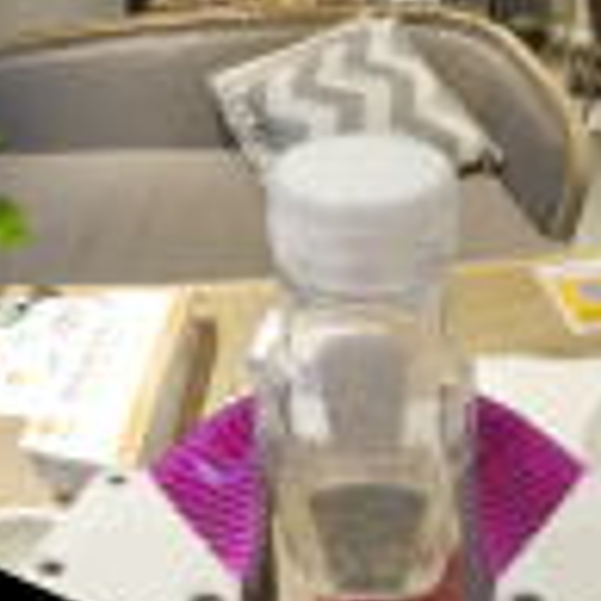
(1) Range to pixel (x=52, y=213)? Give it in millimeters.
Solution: Estimated at 1071 millimeters.
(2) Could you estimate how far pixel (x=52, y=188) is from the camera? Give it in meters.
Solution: Roughly 1.155 meters from the viewpoint.
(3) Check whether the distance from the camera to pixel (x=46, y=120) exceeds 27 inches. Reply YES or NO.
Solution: YES.
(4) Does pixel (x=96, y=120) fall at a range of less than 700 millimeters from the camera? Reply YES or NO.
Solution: NO.
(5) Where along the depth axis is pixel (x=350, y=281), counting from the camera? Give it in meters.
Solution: It's 0.098 meters away.
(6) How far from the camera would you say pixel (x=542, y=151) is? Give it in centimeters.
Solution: 92.0 centimeters.
